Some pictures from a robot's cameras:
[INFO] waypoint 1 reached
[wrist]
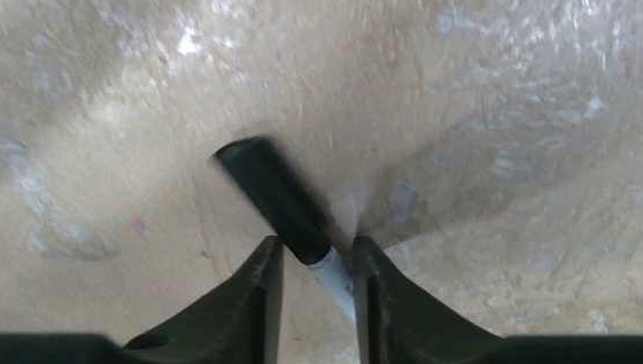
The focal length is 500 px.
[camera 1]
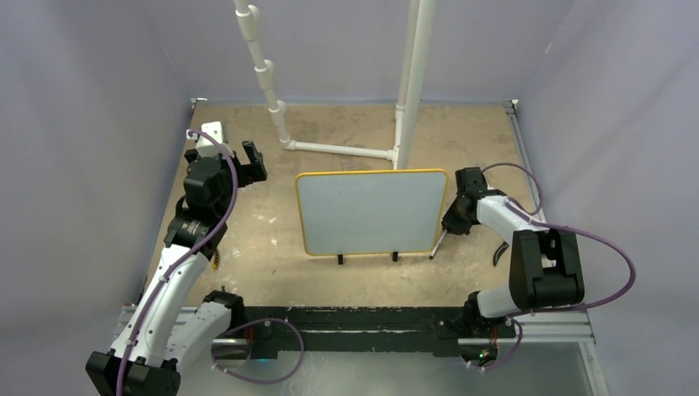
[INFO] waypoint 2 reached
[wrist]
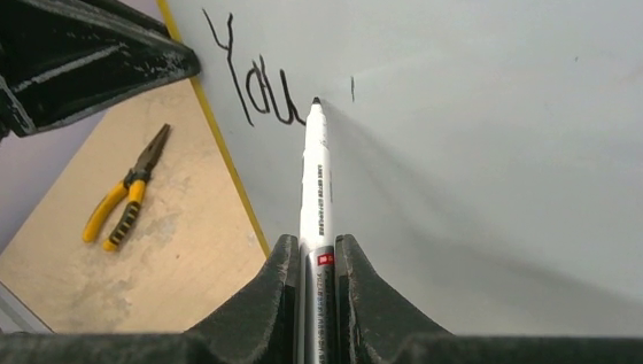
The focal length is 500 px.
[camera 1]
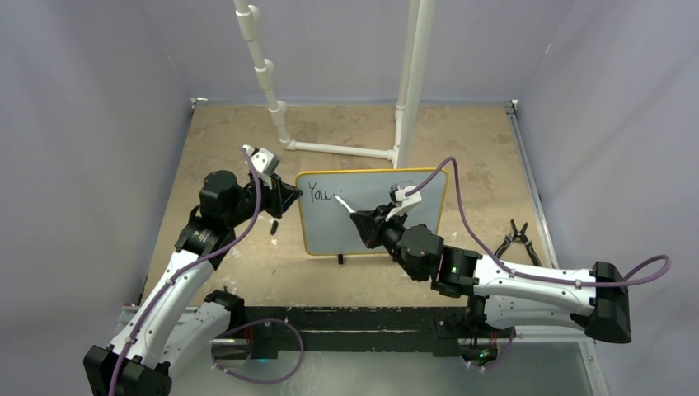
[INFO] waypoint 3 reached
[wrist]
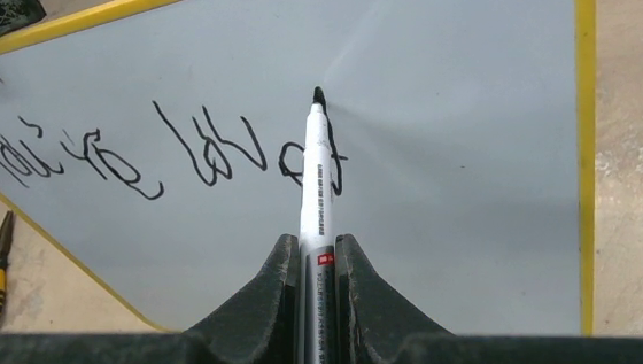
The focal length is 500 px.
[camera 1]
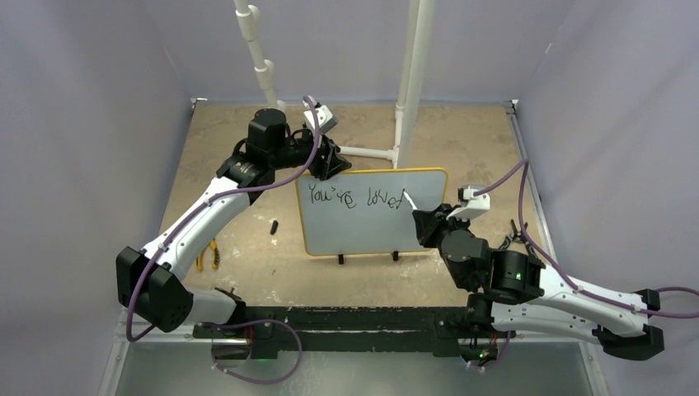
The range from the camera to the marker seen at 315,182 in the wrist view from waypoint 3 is 0.164m.
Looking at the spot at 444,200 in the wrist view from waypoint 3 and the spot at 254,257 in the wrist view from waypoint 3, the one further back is the spot at 254,257 in the wrist view from waypoint 3.
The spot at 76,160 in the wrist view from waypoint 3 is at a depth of 0.275m.
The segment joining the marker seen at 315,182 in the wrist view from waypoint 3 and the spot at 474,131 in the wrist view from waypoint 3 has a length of 0.073m.
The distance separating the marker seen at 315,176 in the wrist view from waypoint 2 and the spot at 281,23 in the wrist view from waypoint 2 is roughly 0.067m.
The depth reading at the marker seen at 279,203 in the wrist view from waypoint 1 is 0.139m.
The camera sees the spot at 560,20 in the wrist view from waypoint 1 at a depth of 0.107m.
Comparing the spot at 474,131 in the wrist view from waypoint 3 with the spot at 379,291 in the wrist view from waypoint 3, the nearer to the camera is the spot at 379,291 in the wrist view from waypoint 3.
